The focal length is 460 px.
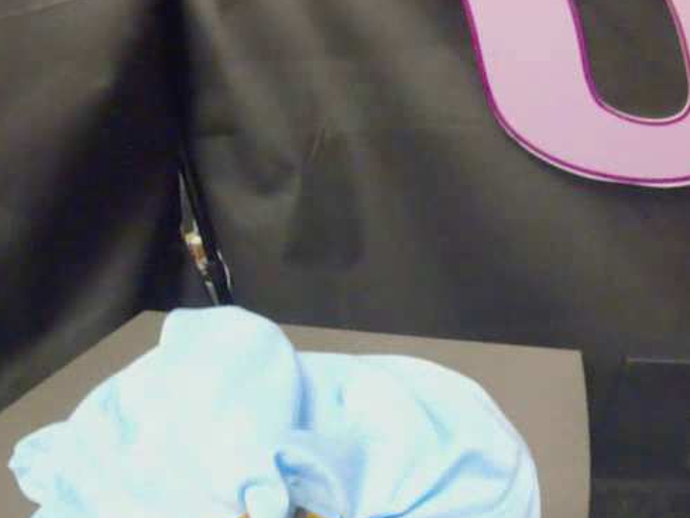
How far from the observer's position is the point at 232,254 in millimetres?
541

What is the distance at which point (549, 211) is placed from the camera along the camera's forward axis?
0.440 meters

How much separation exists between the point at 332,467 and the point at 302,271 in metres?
0.402

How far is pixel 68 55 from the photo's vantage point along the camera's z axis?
34.6 cm

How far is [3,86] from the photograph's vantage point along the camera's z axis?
302mm

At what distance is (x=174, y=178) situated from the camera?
48.7cm

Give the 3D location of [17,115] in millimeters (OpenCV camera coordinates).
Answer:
(-278, -165, 318)

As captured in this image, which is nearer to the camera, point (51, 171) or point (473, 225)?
point (51, 171)

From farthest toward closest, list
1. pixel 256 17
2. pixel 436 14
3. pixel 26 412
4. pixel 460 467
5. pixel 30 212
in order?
pixel 256 17
pixel 436 14
pixel 30 212
pixel 26 412
pixel 460 467

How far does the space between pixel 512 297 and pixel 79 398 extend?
44.3 centimetres

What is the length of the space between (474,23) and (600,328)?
0.387 meters

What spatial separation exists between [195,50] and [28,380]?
0.432 metres

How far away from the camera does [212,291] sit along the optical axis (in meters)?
0.553

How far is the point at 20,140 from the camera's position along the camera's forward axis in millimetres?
324

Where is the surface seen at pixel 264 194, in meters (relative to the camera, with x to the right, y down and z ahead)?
(-0.087, -0.085, 0.507)

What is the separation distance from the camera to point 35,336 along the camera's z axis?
35.5 cm

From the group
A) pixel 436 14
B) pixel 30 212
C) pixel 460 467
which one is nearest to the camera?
pixel 460 467

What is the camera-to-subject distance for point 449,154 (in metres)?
0.461

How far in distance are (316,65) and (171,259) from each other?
0.293m

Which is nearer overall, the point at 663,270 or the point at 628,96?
the point at 628,96

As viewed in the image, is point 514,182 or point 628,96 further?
point 514,182

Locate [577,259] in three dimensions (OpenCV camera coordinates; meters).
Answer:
(0.246, -0.010, 0.447)

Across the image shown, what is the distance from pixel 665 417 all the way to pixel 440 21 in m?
0.433
